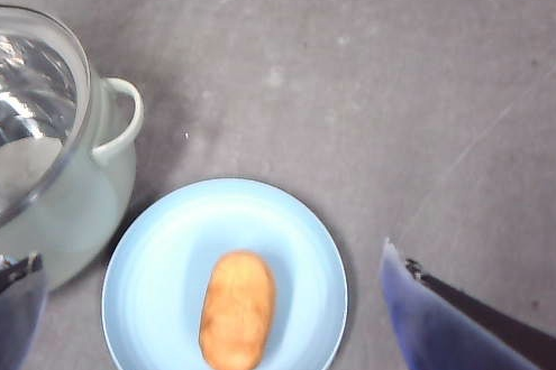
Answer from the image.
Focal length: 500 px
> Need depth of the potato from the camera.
368 millimetres
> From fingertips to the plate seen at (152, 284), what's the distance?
321 millimetres
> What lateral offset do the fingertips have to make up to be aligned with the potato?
right: 16 millimetres
